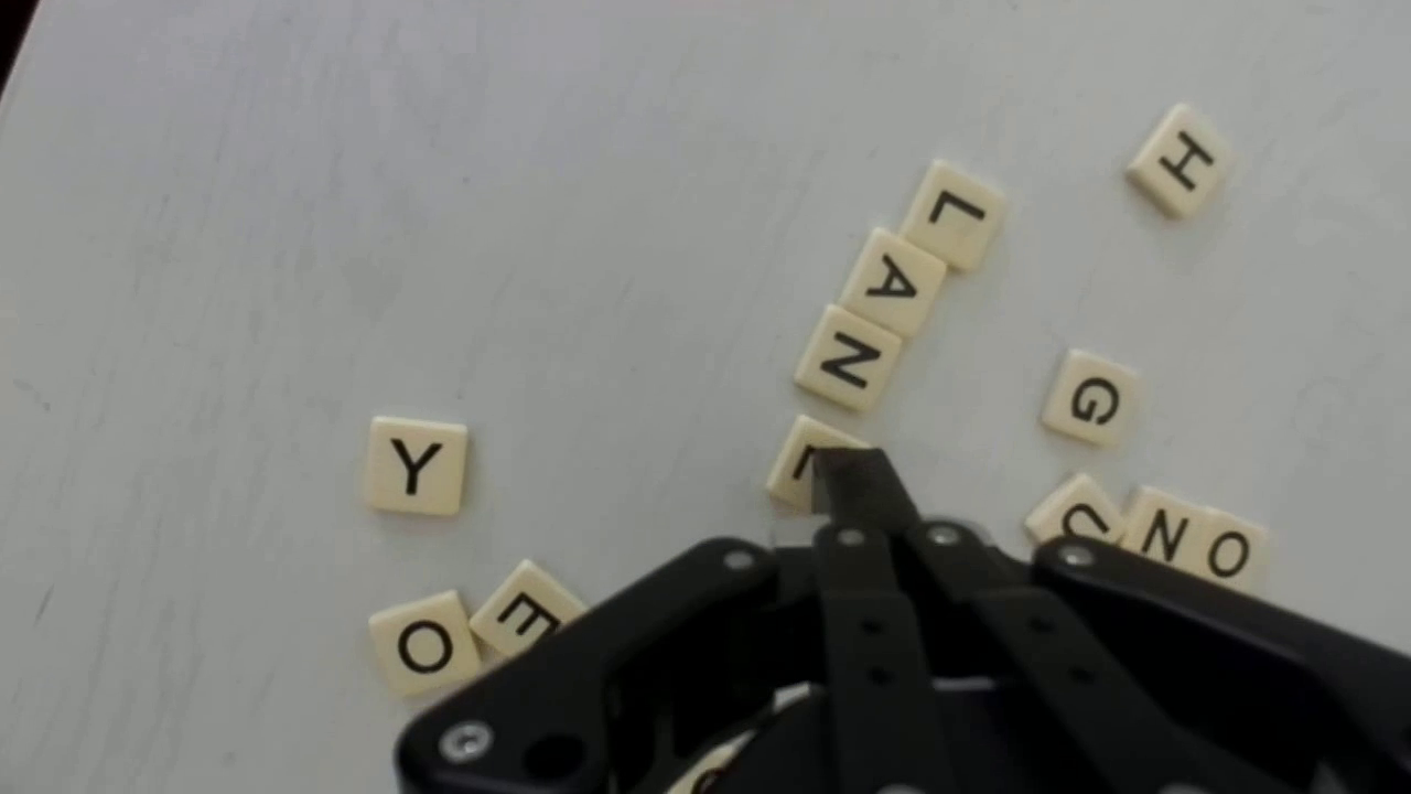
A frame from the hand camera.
Work out how far the partly hidden tile at pixel (423, 643) is from the camera's viewpoint. Round it.
=> 17 centimetres.
Does a 4 centimetres opening suffice to grasp the partly hidden tile at pixel (423, 643) across its width? (Y/N)
=> Y.
